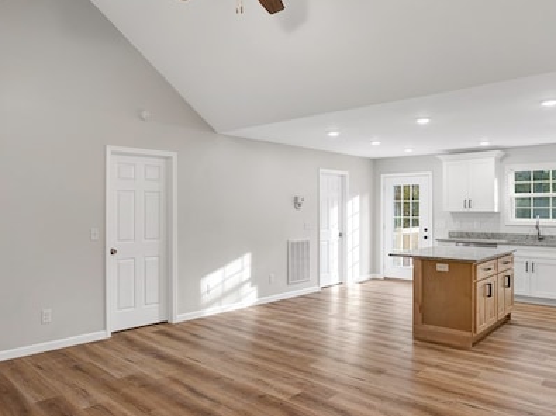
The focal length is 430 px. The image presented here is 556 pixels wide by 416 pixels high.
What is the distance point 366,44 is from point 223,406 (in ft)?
10.1

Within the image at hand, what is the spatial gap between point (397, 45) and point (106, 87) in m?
3.04

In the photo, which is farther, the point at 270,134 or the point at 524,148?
the point at 524,148

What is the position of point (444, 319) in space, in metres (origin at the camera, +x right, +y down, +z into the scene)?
(1.70, 1.16, 4.62)

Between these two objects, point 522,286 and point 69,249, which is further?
point 522,286

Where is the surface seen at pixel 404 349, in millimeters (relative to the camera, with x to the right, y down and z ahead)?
(1247, 1405, 4407)

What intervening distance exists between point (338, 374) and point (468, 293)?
168 centimetres

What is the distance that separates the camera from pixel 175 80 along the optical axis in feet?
16.8

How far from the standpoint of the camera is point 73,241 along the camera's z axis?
4379mm

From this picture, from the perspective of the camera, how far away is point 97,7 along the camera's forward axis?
456 cm

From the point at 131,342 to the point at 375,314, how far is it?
3145mm

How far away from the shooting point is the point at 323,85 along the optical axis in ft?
14.2

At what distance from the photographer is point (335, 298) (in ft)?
22.4

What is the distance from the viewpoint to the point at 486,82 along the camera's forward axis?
367 cm

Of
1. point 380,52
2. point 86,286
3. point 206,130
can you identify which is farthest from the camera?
point 206,130

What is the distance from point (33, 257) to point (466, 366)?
4.18 m

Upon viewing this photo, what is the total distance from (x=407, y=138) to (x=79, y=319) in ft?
16.2

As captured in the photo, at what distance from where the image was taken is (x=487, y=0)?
3027 mm

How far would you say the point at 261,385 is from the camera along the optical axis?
11.3 ft

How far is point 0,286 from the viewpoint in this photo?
3875 mm

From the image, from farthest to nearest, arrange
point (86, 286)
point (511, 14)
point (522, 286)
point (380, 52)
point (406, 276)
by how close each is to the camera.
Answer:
point (406, 276) → point (522, 286) → point (86, 286) → point (380, 52) → point (511, 14)

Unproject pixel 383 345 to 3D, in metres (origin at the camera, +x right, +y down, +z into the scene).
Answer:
(1.07, 1.41, 4.53)

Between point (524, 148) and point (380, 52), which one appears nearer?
point (380, 52)
